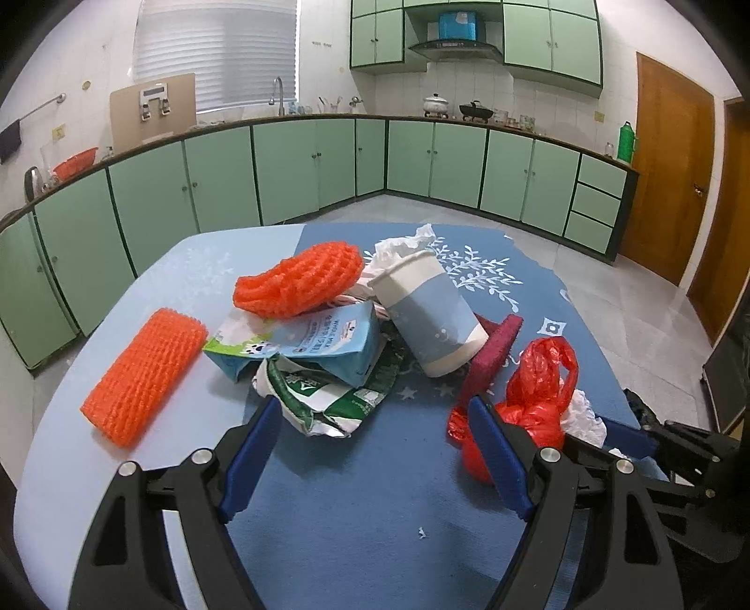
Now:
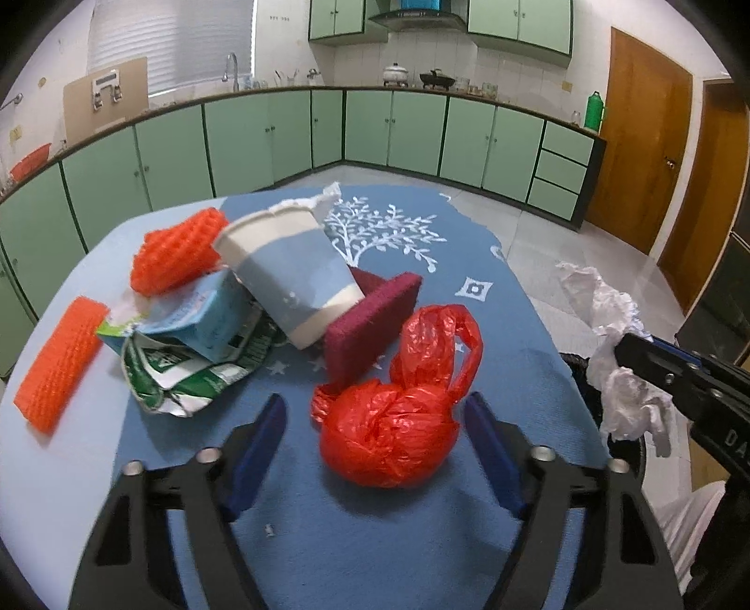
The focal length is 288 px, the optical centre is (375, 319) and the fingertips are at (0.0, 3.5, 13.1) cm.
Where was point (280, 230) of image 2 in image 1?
[422, 273]
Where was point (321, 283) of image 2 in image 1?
[459, 322]
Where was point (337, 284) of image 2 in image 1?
[469, 323]
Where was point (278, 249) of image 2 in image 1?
[426, 290]
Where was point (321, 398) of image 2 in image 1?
[457, 418]
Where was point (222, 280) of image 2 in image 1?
[369, 312]
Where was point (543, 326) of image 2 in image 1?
[605, 360]
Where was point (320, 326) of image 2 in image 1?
[461, 358]
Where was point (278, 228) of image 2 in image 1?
[420, 270]
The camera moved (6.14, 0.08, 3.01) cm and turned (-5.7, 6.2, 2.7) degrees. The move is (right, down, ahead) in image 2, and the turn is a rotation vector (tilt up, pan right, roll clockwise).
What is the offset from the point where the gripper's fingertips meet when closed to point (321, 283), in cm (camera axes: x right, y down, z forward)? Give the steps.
Match in image 1: (459, 322)
Lens distortion: small
Corrected for the turn = (459, 322) rotated by (5.7, -6.2, -2.7) degrees = (426, 290)
Shift in x = 426 − 321 = 105 px
Pixels from centre = 426 − 375 = 51 px
Depth = (focal length × move right − pixels from centre × move ahead) / shift = (288 × 6.14 − 51 × 3.01) / 105 = (1768.32 − 153.51) / 105 = 1614.81 / 105 = 15.4 cm
Right of the camera = (x − centre x) × depth / focal length = (321 − 375) × 15.4 / 288 = -2.9 cm
Down from the camera = (y − centre y) × depth / focal length = (283 − 319) × 15.4 / 288 = -1.9 cm
From the fingertips = (right, down, depth) − fingertips = (-2.9, -1.9, 15.4) − (0.0, 3.5, 13.1) = (-2.9, -5.4, 2.3) cm
Is that point where the fingertips would close? no
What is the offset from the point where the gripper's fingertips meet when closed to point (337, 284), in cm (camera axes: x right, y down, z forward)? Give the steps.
Match in image 1: (469, 323)
Lens distortion: small
Corrected for the turn = (469, 323) rotated by (5.7, -6.2, -2.7) degrees = (435, 291)
Shift in x = 435 − 337 = 98 px
Pixels from centre = 435 − 375 = 60 px
Depth = (focal length × move right − pixels from centre × move ahead) / shift = (288 × 6.14 − 60 × 3.01) / 98 = (1768.32 − 180.6) / 98 = 1587.72 / 98 = 16.2 cm
Right of the camera = (x − centre x) × depth / focal length = (337 − 375) × 16.2 / 288 = -2.1 cm
Down from the camera = (y − centre y) × depth / focal length = (284 − 319) × 16.2 / 288 = -2.0 cm
From the fingertips = (right, down, depth) − fingertips = (-2.1, -2.0, 16.2) − (0.0, 3.5, 13.1) = (-2.1, -5.5, 3.1) cm
Is that point where the fingertips would close? no
